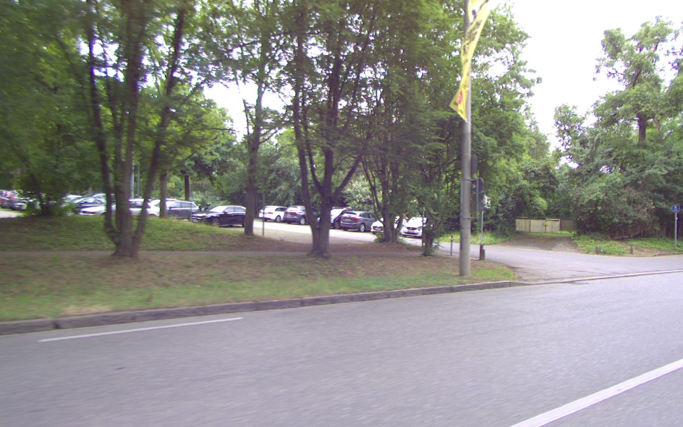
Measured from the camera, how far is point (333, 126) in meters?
11.6

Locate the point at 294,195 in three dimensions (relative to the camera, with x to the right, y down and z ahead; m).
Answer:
(-5.06, -1.86, 45.31)

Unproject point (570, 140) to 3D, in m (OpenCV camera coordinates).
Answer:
(17.56, -5.35, 32.77)

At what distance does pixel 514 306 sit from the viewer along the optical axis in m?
7.89

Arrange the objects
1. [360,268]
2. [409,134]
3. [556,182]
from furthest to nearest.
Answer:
1. [556,182]
2. [409,134]
3. [360,268]

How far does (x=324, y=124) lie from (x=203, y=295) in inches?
209

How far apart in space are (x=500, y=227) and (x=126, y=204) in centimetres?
2556

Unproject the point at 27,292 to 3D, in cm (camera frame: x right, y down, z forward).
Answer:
(-596, 143, 786)

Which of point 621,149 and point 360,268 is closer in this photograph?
point 360,268

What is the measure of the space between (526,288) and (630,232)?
22046 mm

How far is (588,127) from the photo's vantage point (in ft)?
102

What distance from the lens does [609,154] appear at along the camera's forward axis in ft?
99.6

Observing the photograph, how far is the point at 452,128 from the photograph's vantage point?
1477 cm

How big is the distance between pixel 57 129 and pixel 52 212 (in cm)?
340

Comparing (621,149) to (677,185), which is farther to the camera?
(621,149)

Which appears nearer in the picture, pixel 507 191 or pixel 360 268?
pixel 360 268

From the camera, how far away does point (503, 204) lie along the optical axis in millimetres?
29113

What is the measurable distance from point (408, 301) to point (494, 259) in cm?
1079

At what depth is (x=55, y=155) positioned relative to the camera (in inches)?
649

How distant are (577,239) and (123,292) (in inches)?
1041

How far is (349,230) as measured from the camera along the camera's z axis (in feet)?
102

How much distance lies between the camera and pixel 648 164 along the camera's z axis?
87.7 ft

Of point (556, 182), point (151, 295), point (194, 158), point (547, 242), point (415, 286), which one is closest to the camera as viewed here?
point (151, 295)
